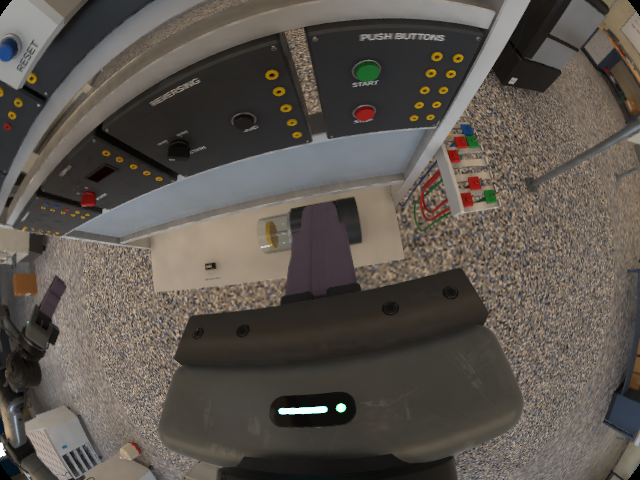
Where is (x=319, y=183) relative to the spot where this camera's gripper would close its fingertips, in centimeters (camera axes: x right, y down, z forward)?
(-0.3, -15.5, 52.8)

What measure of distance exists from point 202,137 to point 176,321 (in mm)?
2014

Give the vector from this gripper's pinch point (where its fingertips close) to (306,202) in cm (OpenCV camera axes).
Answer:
(-5.6, -13.8, 77.5)

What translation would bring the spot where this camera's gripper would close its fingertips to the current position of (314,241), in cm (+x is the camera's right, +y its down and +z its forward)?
(-0.4, 1.2, -4.1)

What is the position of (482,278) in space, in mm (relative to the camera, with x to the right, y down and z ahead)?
(1231, 292, 1474)

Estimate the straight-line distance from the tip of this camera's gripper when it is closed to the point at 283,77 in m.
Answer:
0.186

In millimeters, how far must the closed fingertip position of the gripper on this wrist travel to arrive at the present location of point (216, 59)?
201

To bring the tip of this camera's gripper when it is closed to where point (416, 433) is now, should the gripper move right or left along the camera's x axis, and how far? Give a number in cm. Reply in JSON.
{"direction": "right", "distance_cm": 1.7}

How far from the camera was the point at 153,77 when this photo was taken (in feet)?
0.559

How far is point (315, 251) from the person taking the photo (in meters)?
0.106

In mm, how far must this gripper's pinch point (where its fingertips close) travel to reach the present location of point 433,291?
102

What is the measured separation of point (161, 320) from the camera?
175.8 centimetres

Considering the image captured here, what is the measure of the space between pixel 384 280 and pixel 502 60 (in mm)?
2514

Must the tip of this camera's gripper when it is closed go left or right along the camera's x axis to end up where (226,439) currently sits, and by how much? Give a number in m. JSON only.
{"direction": "left", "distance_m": 0.023}

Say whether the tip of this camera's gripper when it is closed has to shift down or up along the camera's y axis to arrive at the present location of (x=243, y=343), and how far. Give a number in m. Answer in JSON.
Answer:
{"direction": "down", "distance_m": 0.041}

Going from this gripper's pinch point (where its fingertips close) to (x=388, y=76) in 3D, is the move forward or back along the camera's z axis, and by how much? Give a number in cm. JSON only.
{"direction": "forward", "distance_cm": 7.7}

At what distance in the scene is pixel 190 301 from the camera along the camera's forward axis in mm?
1737

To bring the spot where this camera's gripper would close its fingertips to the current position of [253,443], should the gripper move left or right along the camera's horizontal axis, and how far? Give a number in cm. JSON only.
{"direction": "left", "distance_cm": 1.6}

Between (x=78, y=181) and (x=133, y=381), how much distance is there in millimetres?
2824

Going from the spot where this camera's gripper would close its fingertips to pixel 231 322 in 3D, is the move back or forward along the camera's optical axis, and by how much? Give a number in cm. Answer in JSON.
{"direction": "back", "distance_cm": 8.5}
